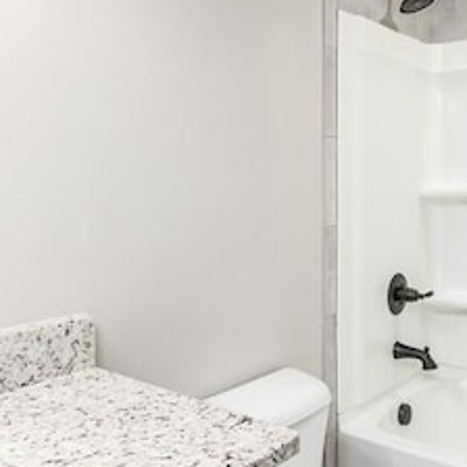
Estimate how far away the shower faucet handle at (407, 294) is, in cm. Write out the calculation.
Endpoints: (386, 293), (434, 293)
Actual size ≈ 18.4 cm
Size in pixels = 434 − 386 = 48 px
Focal length ≈ 600 px
Distance = focal length × actual size / size in pixels = 600 × 18.4 / 48 = 230.0 cm
